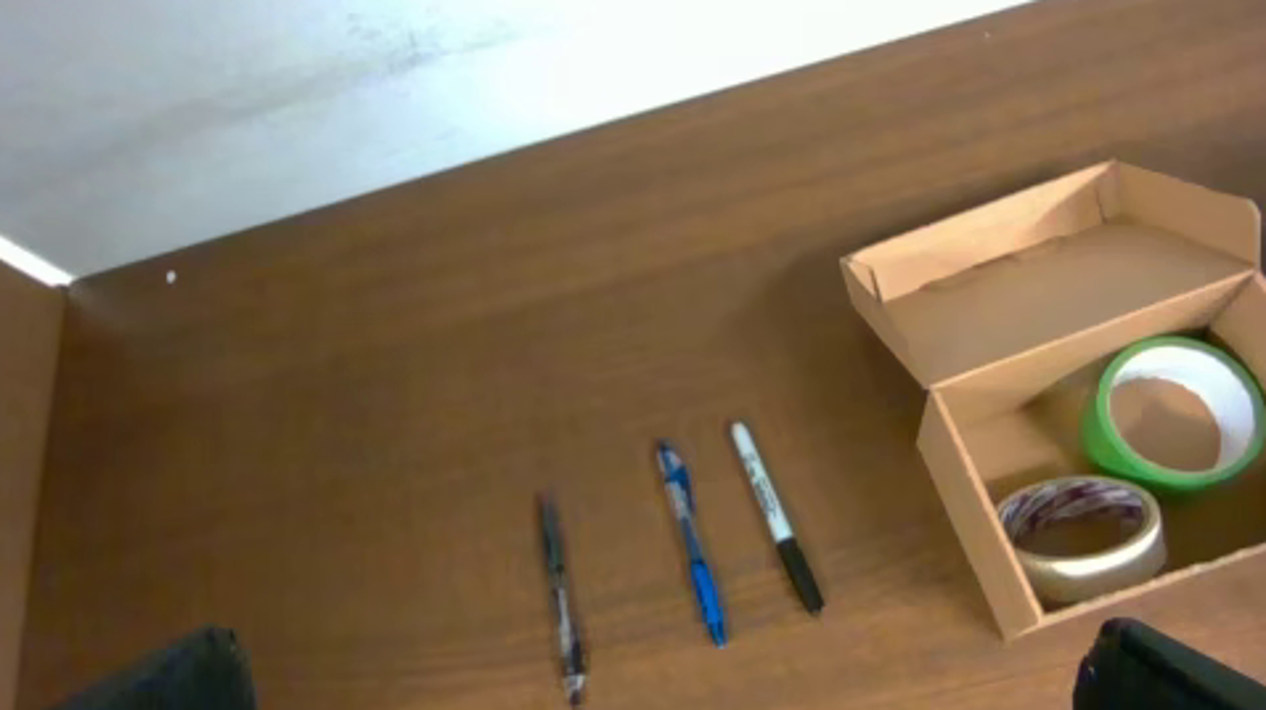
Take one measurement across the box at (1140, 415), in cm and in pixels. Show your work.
True size ≈ 26.3 cm
Endpoints: (1038, 186), (1209, 568)
Apparent size = sqrt((1209 - 1038)^2 + (568 - 186)^2) = 419 px
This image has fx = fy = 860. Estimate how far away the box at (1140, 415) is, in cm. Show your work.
Depth = focal length * true size / apparent size = 860 * 26.3 / 419 = 54.0 cm
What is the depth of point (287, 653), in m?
0.600
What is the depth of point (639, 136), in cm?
71.4
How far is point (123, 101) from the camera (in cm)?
61.4
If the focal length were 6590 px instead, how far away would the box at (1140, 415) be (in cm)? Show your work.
Depth = focal length * true size / apparent size = 6590 * 26.3 / 419 = 413.6 cm
